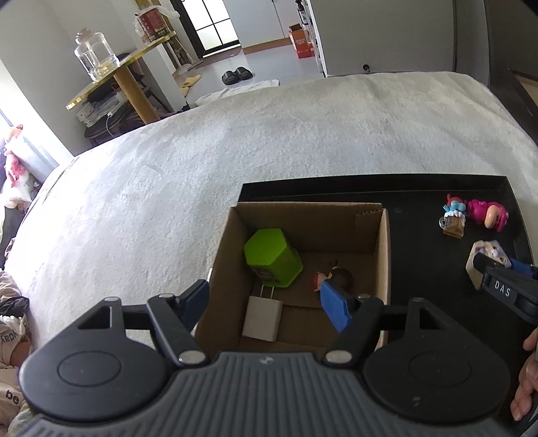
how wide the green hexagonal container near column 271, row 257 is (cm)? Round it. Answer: 5 cm, roughly.
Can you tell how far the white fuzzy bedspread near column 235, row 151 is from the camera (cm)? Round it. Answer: Around 49 cm.
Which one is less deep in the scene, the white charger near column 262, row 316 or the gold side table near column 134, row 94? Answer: It looks like the white charger is nearer.
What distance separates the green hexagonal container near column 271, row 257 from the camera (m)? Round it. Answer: 0.25 m from the camera.
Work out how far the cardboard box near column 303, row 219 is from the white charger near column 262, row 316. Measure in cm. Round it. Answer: Estimated: 11 cm.
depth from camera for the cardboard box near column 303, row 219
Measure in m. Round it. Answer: Its depth is about 0.25 m.
